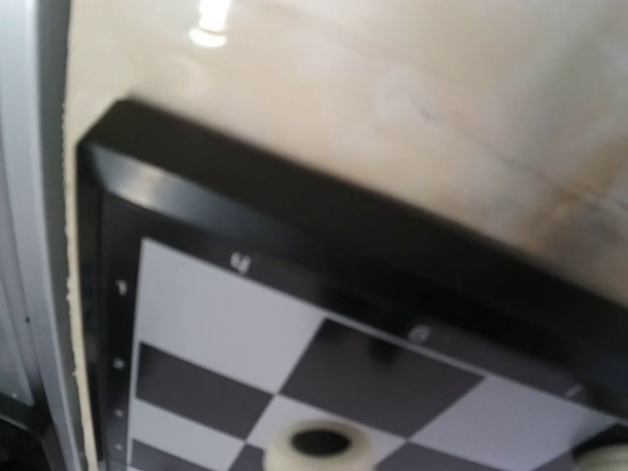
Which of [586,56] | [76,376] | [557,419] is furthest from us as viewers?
[76,376]

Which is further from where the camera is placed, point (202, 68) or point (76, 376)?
point (76, 376)

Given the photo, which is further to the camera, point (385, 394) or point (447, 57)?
point (385, 394)

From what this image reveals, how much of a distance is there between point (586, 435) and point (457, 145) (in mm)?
68

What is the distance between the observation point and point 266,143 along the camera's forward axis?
0.082 meters

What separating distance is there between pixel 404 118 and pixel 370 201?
15 millimetres

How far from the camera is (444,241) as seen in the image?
0.267 ft

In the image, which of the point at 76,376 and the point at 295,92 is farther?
the point at 76,376

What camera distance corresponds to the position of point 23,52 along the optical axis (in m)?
0.079

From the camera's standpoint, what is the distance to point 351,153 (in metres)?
0.080

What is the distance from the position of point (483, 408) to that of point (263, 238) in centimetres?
5.6

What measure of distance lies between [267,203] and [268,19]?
0.088 feet

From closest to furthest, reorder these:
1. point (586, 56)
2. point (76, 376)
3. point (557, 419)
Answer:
point (586, 56) → point (557, 419) → point (76, 376)

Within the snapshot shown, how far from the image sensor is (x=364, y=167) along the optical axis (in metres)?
0.081

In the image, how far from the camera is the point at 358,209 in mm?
80

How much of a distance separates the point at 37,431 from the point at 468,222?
0.207m

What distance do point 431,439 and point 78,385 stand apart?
131mm

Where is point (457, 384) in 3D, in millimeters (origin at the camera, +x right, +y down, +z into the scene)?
(27, 27, 89)

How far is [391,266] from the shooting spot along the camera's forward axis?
0.244ft

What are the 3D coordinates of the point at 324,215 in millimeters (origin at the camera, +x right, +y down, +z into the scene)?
(2, -3, 76)

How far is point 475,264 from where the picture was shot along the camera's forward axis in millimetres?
80

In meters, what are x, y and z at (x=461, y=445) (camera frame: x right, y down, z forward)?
(0.034, 0.047, 0.104)

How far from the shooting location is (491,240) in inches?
3.36
